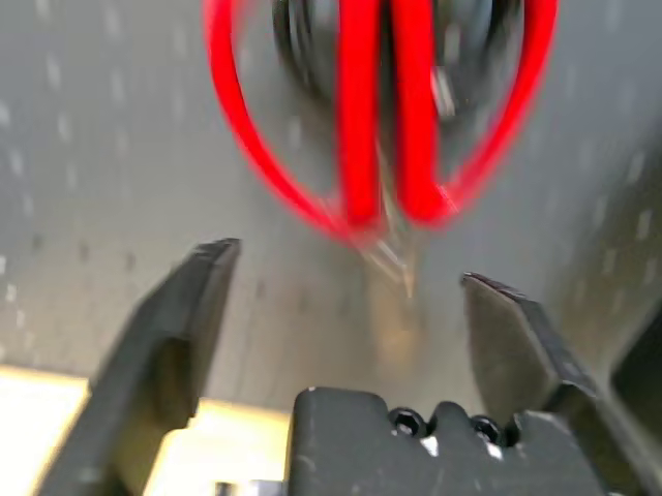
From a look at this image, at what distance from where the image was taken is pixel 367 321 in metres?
0.24

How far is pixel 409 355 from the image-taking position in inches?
10.51

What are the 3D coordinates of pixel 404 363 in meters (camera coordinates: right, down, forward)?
(0.051, 0.075, 0.272)

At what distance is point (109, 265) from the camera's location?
22.0 centimetres

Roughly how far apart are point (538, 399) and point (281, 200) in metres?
0.14

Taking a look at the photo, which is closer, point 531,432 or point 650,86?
point 531,432

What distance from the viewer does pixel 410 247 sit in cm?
20.6

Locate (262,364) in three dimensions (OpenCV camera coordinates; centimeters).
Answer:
(-4.5, 7.7, 27.6)

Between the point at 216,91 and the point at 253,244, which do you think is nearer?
the point at 216,91

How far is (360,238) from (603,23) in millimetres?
124

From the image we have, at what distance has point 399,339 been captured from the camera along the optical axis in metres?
0.26

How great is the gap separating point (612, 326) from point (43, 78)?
31.5 cm

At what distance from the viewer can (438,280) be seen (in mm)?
222

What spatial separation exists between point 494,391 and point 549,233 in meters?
0.13

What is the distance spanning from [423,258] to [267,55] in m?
0.12

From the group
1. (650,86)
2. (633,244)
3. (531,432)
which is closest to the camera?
(531,432)

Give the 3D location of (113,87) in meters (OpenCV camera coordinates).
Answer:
(-0.084, -0.064, 0.159)

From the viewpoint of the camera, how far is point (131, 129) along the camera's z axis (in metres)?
0.17

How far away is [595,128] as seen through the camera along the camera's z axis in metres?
0.17

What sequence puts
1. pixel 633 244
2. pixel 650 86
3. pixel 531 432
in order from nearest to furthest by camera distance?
pixel 531 432 < pixel 650 86 < pixel 633 244

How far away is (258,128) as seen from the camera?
0.17m

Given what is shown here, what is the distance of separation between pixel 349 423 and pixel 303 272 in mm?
159
